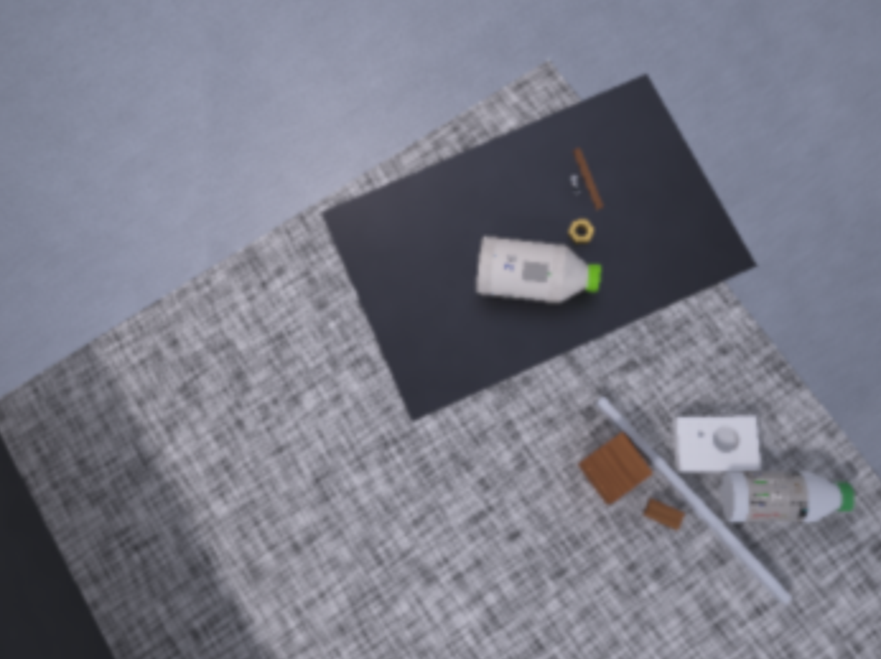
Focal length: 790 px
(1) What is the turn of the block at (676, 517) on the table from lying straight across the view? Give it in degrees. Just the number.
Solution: 25
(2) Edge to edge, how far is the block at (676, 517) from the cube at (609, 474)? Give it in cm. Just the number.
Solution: 2
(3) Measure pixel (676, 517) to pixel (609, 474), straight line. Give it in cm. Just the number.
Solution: 9
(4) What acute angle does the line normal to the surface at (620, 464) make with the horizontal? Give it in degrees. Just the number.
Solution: 90
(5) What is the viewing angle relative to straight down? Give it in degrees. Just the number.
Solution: 15
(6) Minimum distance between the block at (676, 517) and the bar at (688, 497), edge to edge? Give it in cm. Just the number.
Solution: 1
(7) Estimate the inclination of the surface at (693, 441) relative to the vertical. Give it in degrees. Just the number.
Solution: 90
